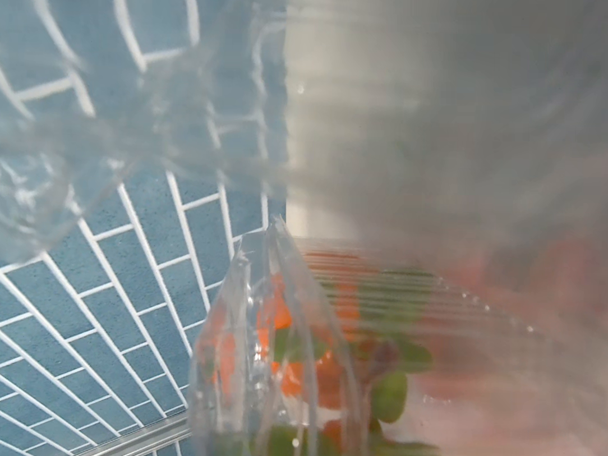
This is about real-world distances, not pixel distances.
| Euclidean the point at (0, 152)–the point at (49, 115) | 4 centimetres |
| measured distance the point at (594, 213) to the point at (53, 58) | 25 centimetres |
| depth at the point at (49, 115) | 22 centimetres |
| the point at (111, 23) minus the point at (594, 213) depth | 10 centimetres |
| real distance the point at (119, 104) to the point at (111, 23) | 5 centimetres |
| depth to the point at (119, 104) | 24 centimetres |
